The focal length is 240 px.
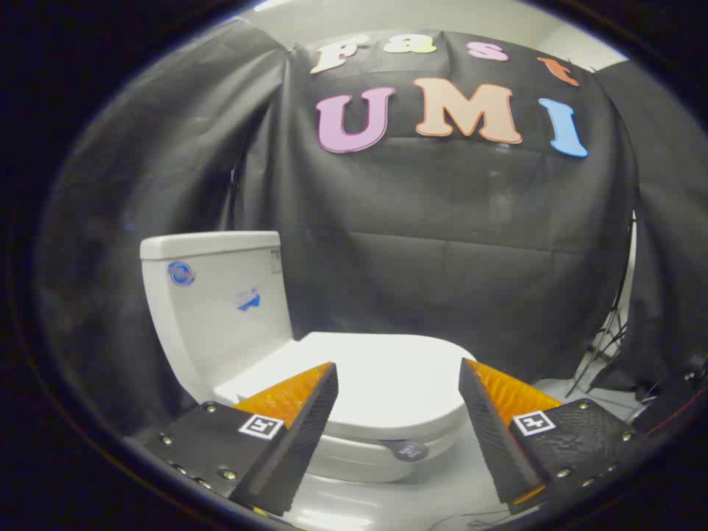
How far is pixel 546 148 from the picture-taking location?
0.470 meters

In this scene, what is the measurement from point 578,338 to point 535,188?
0.587 m

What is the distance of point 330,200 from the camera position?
699 millimetres

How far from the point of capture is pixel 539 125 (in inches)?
18.36

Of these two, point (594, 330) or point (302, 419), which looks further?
point (594, 330)

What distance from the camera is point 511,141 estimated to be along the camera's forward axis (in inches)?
19.80

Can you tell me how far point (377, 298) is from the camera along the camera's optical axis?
0.691 metres

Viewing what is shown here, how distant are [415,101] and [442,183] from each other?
0.349m

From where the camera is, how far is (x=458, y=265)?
60.8cm

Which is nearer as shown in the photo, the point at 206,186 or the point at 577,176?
the point at 577,176

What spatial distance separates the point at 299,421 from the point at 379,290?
0.617 metres

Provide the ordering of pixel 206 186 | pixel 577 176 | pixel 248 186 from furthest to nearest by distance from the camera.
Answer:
pixel 248 186 → pixel 206 186 → pixel 577 176

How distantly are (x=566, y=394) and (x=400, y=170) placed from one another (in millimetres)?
1037

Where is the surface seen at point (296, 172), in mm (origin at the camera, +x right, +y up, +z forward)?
(-198, 345, 725)

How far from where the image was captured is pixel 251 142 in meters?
0.749

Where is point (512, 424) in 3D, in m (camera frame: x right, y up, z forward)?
(0.054, -0.067, 0.055)

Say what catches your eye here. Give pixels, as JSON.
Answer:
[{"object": "white toilet lid", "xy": [387, 383]}, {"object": "tank", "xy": [217, 310]}]

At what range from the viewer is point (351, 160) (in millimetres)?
665
